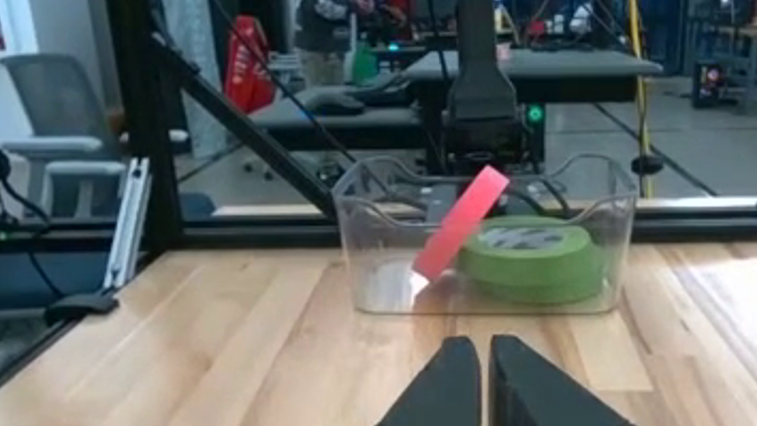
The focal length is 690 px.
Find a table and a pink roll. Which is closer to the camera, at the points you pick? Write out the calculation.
Table: pixel (233, 392), depth ≈ 48.4 cm
Pink roll: pixel (459, 224), depth ≈ 57.2 cm
Comparison: 48.4 < 57.2
Closer: table
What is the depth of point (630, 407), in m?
0.447
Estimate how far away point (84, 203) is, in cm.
207.3
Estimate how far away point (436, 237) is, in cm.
57.0
